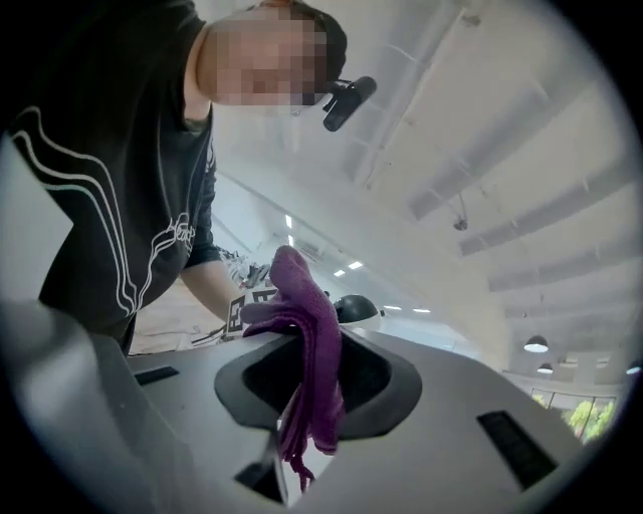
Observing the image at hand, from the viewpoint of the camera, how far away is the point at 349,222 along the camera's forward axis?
9.209 ft

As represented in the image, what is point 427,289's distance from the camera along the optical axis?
2.790 metres

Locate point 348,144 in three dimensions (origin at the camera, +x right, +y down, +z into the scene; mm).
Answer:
(435, -1824, 2201)

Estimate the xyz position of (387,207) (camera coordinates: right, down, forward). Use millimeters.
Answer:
(1331, -934, 2892)

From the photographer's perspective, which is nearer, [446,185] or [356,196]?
[446,185]

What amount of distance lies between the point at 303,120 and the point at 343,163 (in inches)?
40.73

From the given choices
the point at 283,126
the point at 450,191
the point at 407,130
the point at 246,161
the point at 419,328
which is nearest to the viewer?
the point at 407,130

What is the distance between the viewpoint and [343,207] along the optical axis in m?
2.822

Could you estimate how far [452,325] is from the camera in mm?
2720

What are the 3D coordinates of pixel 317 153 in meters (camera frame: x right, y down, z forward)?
(-0.080, -1.946, 2.642)

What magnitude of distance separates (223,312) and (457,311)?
441.0cm

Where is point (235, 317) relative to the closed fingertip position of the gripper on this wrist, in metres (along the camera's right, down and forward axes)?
(-0.118, 0.041, 0.086)

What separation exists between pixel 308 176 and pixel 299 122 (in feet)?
3.329

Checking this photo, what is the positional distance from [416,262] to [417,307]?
3040 mm

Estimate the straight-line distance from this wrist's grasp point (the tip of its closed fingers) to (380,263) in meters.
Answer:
2.929

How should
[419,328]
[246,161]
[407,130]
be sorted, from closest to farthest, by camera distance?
[407,130] → [246,161] → [419,328]

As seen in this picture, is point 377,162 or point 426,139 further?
point 377,162

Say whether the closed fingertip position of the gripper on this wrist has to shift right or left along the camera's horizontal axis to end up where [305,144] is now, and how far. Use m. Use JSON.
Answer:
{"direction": "left", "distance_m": 0.305}

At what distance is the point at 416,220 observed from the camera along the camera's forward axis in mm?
2800

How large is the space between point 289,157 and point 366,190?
1.747 m

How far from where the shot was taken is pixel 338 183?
285.6 centimetres

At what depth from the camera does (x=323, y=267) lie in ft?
23.605

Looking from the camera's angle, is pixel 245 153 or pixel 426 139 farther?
pixel 245 153

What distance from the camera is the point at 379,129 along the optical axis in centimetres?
168.4

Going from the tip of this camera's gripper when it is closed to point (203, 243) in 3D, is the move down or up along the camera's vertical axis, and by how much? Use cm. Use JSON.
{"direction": "up", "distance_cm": 7.8}

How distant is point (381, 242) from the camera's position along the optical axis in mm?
2828

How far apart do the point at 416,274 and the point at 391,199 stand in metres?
1.629
